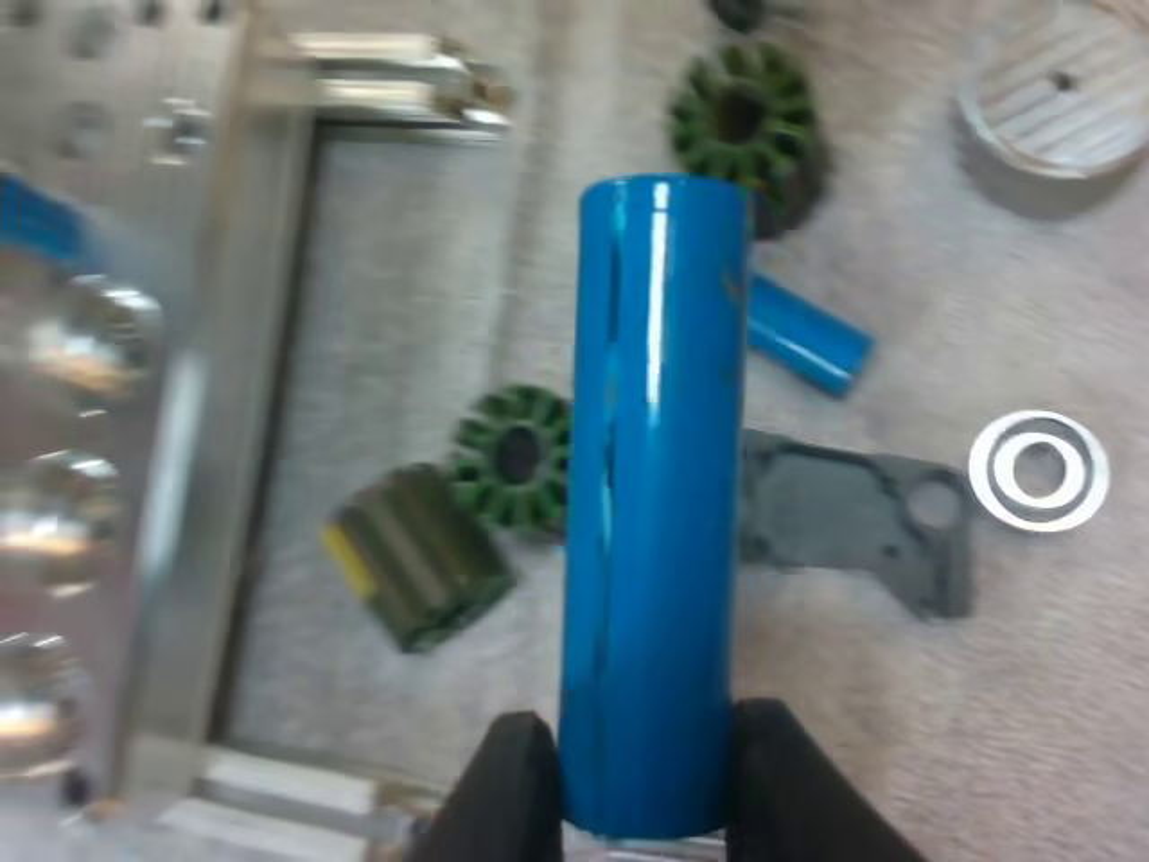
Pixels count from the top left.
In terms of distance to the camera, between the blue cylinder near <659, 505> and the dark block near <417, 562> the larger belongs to the dark block.
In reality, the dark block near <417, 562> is 3.6 centimeters wide.
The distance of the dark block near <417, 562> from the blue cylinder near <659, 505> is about 21.3 centimeters.
